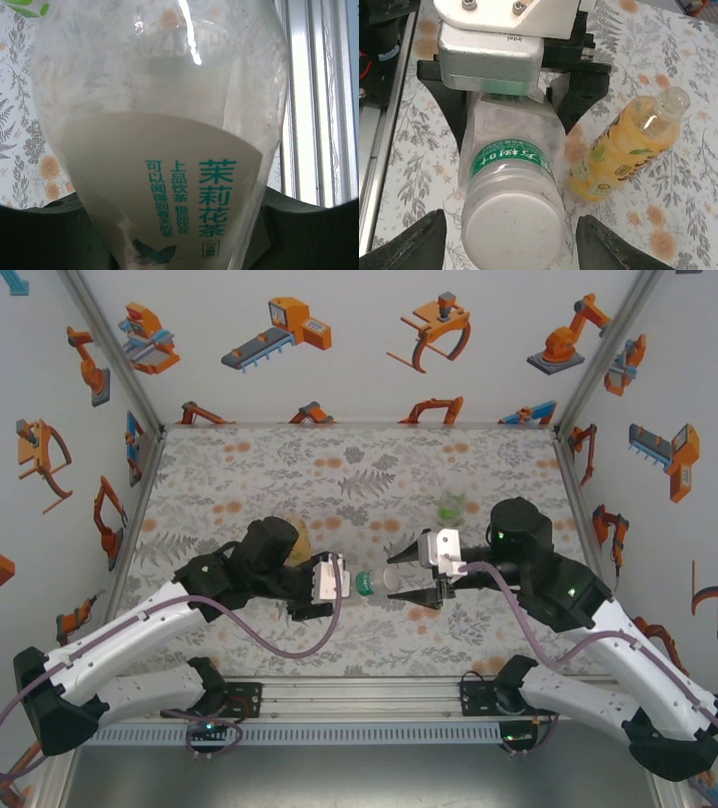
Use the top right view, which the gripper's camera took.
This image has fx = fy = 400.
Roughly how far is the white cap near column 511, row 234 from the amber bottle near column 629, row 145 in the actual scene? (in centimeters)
29.4 centimeters
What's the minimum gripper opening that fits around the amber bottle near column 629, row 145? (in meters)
0.056 meters
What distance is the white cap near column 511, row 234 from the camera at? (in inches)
5.7 inches
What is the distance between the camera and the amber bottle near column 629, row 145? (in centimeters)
41.0 centimeters
